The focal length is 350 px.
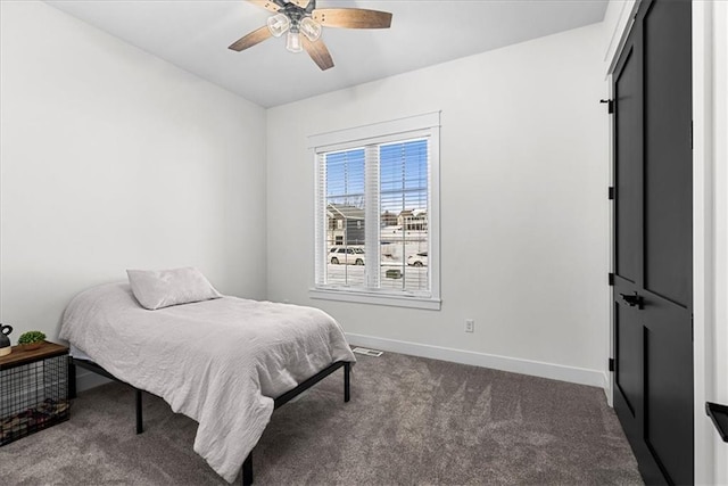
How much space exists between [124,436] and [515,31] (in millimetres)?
3927

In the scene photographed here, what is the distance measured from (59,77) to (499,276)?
378cm

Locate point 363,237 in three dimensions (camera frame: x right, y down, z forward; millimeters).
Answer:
(-6, -63, 3912)

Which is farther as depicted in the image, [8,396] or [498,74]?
[498,74]

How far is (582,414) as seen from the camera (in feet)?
7.60

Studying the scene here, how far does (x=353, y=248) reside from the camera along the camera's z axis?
157 inches

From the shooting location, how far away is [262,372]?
1.81 meters

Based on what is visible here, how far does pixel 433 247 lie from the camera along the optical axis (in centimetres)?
341

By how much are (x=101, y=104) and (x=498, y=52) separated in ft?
11.0

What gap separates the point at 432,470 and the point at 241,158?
11.9ft

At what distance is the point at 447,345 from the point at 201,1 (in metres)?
3.43

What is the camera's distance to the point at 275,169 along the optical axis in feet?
14.4

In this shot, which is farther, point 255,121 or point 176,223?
point 255,121

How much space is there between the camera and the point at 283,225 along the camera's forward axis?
4.35 metres

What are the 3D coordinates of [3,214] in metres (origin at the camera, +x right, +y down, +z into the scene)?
(-2.36, -0.19, 2.32)

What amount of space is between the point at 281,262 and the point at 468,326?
2.32 metres

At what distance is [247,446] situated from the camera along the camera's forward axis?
160cm

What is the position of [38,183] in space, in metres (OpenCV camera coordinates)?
(-2.28, -0.41, 2.48)

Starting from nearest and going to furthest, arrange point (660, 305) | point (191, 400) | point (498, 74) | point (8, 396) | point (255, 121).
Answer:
point (660, 305)
point (191, 400)
point (8, 396)
point (498, 74)
point (255, 121)

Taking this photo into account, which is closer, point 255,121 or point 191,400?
point 191,400

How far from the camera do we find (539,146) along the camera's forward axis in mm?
2943

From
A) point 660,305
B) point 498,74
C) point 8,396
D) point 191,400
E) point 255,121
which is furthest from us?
point 255,121

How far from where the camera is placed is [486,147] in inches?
124
